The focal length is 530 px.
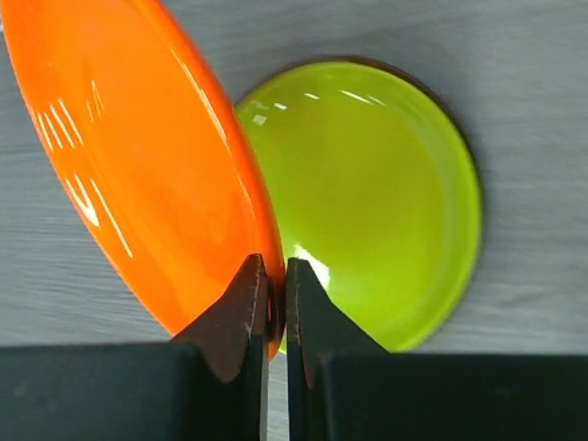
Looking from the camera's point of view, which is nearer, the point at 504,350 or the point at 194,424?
the point at 194,424

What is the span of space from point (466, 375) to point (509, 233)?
0.23 meters

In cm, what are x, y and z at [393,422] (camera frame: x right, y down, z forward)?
(0.6, 1.3, 3.4)

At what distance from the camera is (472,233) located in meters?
0.23

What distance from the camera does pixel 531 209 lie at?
0.779ft

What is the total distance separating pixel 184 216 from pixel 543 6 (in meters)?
0.18

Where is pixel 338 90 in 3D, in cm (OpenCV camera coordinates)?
(2.2, -6.4, 25.8)

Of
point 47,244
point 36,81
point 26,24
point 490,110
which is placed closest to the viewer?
point 26,24

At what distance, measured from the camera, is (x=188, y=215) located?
0.19 metres

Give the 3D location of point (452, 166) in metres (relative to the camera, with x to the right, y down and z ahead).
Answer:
(0.070, -0.024, 0.233)

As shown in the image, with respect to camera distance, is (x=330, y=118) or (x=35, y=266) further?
(x=35, y=266)

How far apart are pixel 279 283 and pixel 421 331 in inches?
5.37

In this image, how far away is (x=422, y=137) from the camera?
9.52 inches

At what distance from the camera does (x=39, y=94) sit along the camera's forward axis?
20.5 centimetres

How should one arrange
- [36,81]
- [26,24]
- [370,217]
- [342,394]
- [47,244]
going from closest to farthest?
[342,394]
[26,24]
[36,81]
[370,217]
[47,244]

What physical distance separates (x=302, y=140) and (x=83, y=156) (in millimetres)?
111

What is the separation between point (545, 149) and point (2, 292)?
41.6cm

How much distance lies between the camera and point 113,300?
0.37 meters

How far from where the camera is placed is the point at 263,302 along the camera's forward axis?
11.7 cm

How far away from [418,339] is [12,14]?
214mm

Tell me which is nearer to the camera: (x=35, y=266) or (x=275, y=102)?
(x=275, y=102)

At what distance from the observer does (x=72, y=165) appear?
0.22 meters

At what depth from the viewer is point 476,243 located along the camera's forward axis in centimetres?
22.8
